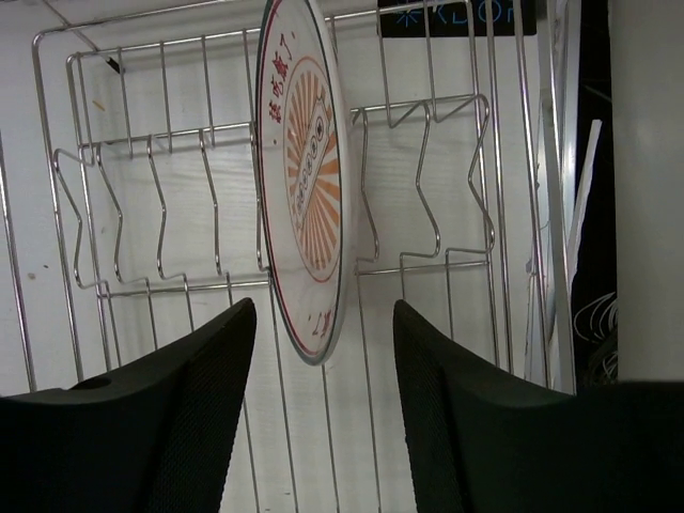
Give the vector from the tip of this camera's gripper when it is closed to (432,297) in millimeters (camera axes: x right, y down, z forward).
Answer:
(72, 9, 156)

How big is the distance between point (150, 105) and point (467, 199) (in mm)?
245

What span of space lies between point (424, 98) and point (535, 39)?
84 mm

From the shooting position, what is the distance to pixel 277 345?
318 mm

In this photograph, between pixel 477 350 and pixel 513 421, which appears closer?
pixel 513 421

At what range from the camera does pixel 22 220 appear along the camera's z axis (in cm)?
33.3

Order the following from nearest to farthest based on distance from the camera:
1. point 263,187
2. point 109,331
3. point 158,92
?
point 263,187
point 158,92
point 109,331

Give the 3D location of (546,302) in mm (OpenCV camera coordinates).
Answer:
(149, 29, 304)

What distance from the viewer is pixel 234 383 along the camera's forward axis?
121 mm

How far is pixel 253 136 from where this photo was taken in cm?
30.4

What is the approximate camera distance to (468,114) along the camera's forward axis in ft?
0.956

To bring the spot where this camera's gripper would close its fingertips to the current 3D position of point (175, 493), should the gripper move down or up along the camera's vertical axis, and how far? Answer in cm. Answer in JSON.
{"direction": "down", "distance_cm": 2.9}

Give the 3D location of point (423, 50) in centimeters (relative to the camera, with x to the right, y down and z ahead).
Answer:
(5.7, -14.8, 29.0)

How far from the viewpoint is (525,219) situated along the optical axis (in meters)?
0.296

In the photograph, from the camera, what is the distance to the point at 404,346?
0.406ft

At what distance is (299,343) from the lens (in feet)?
0.741

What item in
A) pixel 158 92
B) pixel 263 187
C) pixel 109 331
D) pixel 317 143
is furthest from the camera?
pixel 109 331

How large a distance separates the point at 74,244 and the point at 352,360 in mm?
239

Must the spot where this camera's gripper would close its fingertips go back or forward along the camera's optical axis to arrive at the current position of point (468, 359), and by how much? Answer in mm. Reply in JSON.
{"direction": "back", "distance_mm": 57}

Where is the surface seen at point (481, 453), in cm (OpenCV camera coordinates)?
(2.0, 2.7, 5.9)

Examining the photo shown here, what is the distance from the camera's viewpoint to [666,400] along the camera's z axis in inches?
1.32

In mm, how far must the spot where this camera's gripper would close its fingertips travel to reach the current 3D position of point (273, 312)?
174

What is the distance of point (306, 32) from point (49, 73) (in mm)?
259

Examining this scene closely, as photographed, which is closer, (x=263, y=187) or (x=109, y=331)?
(x=263, y=187)

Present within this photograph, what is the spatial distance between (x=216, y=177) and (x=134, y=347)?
151 mm

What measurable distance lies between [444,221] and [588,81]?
14.3 centimetres

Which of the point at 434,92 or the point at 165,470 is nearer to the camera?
the point at 165,470
